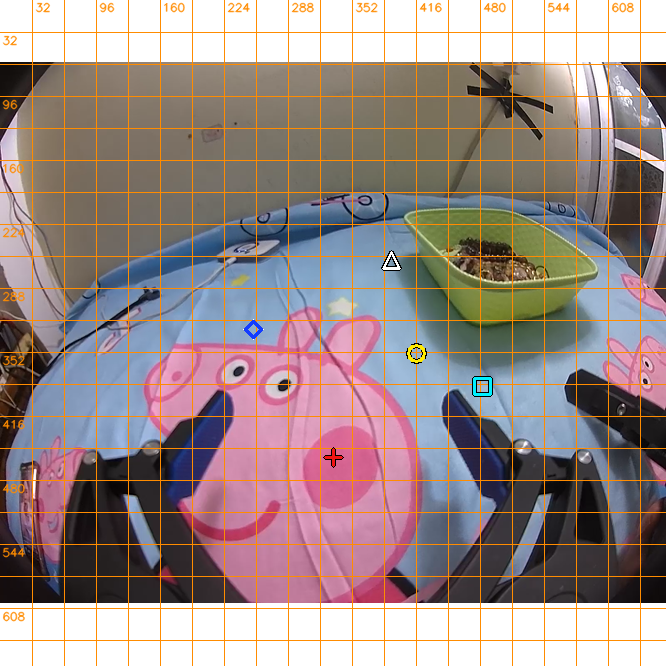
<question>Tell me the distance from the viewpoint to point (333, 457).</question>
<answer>About 13.1 centimeters.</answer>
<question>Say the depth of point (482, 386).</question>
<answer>About 14.7 centimeters.</answer>
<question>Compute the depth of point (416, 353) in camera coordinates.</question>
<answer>About 17.7 centimeters.</answer>
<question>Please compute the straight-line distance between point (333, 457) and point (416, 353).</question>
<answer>About 9.3 centimeters.</answer>
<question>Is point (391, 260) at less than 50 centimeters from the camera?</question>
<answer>Yep.</answer>
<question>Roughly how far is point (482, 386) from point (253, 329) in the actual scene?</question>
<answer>About 19.3 centimeters.</answer>
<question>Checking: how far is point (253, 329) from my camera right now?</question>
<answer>About 22.6 centimeters.</answer>
